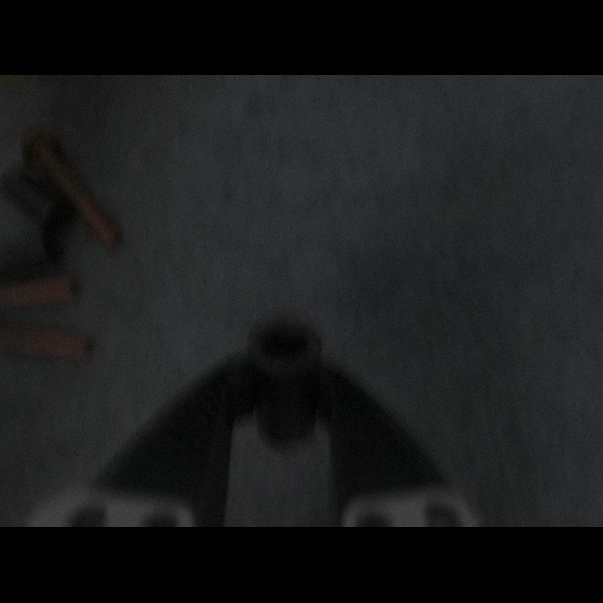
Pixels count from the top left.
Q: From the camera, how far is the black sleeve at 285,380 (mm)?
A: I'd say 111 mm.
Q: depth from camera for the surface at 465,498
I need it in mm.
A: Close to 195 mm.
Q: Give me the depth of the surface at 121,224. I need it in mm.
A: 227 mm from the camera.
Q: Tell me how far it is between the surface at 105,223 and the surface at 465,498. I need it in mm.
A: Just about 221 mm.
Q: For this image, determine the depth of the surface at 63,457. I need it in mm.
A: It's roughly 210 mm from the lens.
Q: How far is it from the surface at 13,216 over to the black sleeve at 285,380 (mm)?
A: About 208 mm apart.
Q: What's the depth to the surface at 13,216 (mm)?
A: Estimated at 232 mm.
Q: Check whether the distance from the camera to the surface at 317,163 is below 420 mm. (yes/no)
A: yes
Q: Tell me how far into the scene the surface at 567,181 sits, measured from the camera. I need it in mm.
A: It's roughly 214 mm from the lens.
